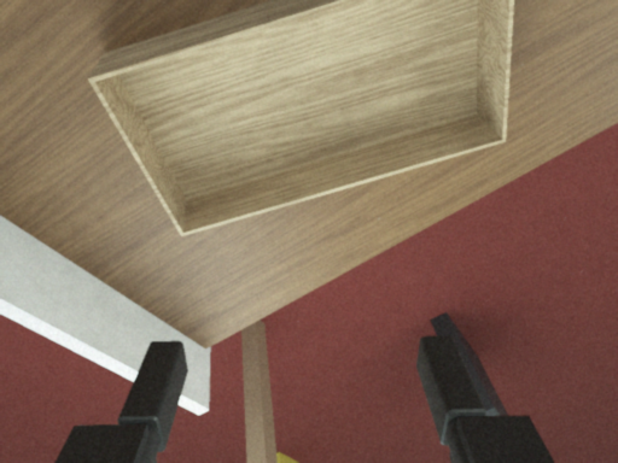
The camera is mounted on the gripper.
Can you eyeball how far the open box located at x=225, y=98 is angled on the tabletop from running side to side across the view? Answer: Approximately 14 deg.
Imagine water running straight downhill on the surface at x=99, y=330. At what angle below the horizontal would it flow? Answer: Approximately 90 deg.
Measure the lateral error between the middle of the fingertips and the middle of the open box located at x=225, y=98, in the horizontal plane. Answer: Approximately 106 mm.
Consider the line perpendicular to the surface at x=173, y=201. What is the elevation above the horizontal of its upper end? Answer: Approximately 1 deg.
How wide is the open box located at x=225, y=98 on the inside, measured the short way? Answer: Approximately 186 mm.
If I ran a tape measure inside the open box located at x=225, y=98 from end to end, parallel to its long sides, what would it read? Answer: Approximately 377 mm.
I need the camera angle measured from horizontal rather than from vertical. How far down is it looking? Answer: Approximately 50 deg.
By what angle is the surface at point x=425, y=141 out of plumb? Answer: Approximately 0 deg.
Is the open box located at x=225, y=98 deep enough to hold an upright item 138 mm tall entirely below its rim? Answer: No.
